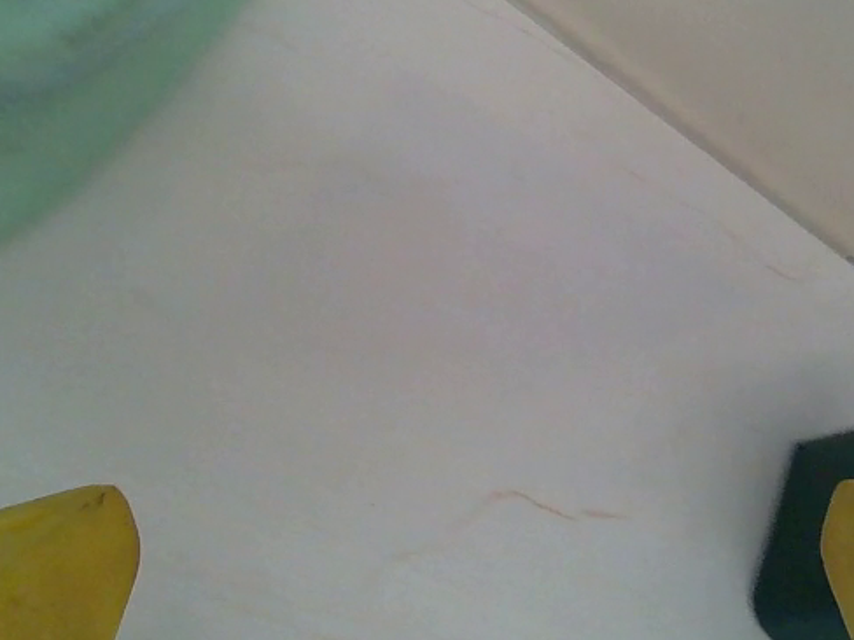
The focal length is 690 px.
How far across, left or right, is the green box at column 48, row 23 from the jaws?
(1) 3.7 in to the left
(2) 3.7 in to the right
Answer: 1
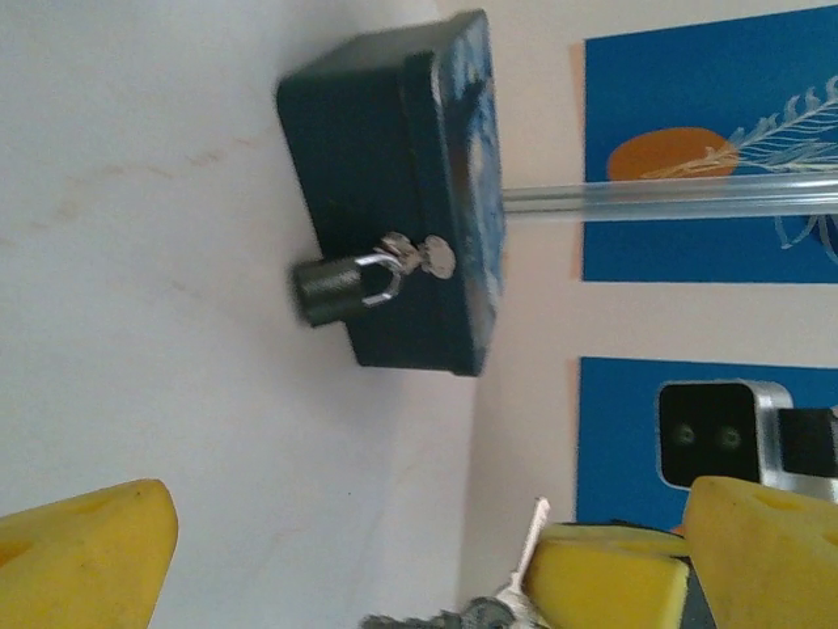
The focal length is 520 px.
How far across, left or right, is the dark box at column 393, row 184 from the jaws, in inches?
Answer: 0.6 in to the left.
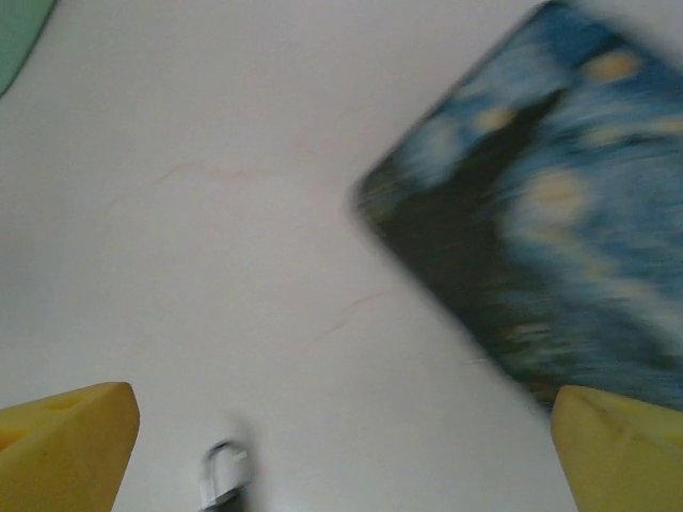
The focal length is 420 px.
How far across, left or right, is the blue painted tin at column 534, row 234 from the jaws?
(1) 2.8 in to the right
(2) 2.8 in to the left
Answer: 1
